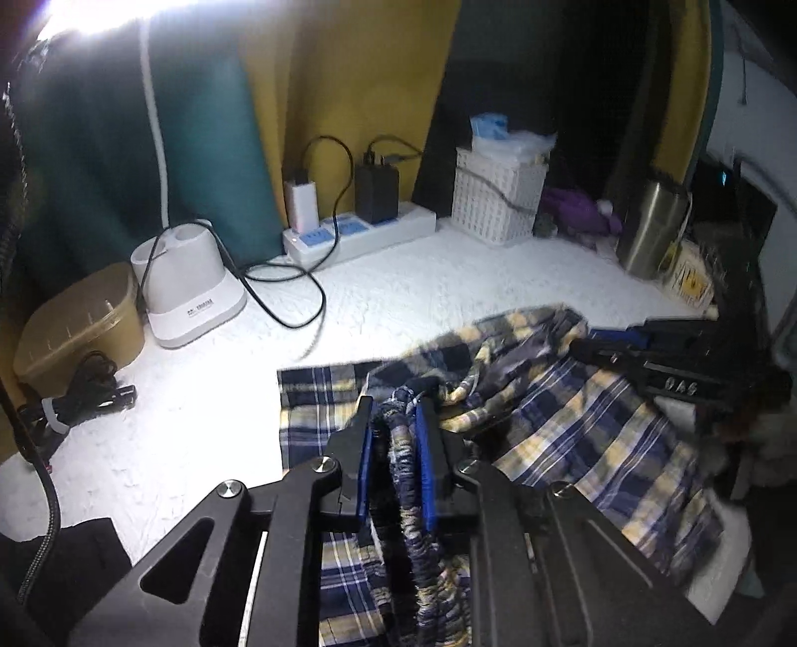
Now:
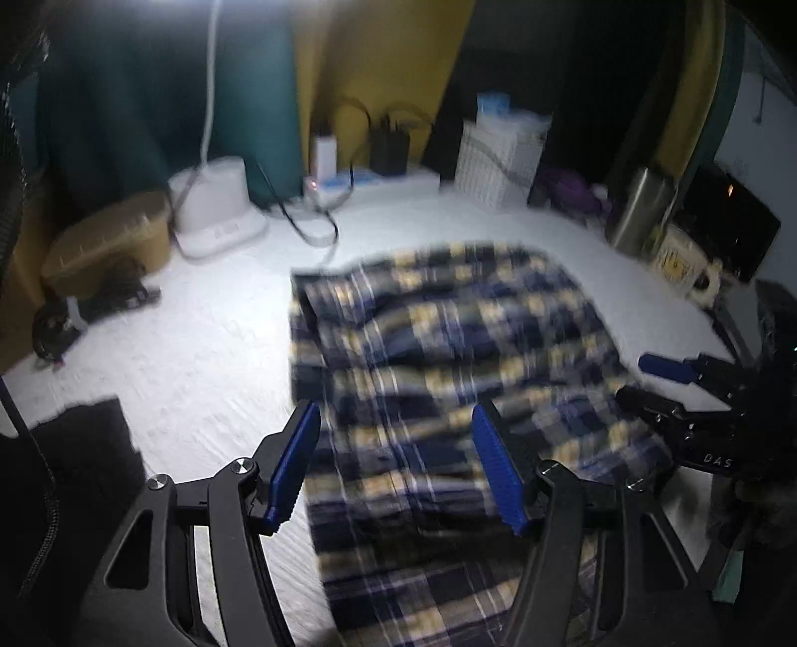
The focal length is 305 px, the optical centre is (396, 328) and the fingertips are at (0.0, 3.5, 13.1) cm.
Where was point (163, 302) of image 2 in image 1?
[139, 399]
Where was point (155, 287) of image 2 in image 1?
[130, 383]
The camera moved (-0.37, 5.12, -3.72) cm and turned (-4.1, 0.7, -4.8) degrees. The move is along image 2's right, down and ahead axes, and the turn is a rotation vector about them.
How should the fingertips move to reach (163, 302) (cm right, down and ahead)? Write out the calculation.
Same point in image 1: (139, 399)
Lens distortion: too large to triangulate
Depth by eye ≈ 21.5 cm
Right of the camera ≈ -21.2 cm
Down from the camera ≈ -2.4 cm
From the fingertips = (right, down, depth) - fingertips = (-21.2, -2.4, 21.5) - (0.0, 3.5, 13.1) = (-21.2, -5.9, 8.4) cm
Between the fingers? no
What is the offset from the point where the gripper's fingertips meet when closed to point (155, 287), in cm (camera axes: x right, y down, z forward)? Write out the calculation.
Same point in image 1: (130, 383)
Lens distortion: too large to triangulate
Depth by eye ≈ 21.6 cm
Right of the camera ≈ -22.5 cm
Down from the camera ≈ -3.8 cm
From the fingertips = (right, down, depth) - fingertips = (-22.5, -3.8, 21.6) - (0.0, 3.5, 13.1) = (-22.5, -7.3, 8.5) cm
Between the fingers? no
